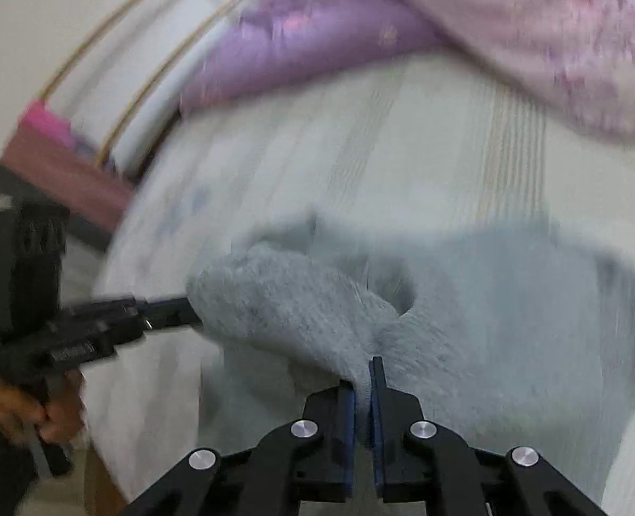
sensor-to-pixel column 450, row 24 distance: 0.379 m
pixel column 547, row 100 depth (from camera): 0.310 m
distance pixel column 547, row 100 to pixel column 523, row 32: 0.114 m
lens-to-pixel column 536, row 98 distance: 0.322 m
distance camera to pixel column 523, row 32: 0.307 m
pixel column 429, row 30 range from camera: 0.416 m
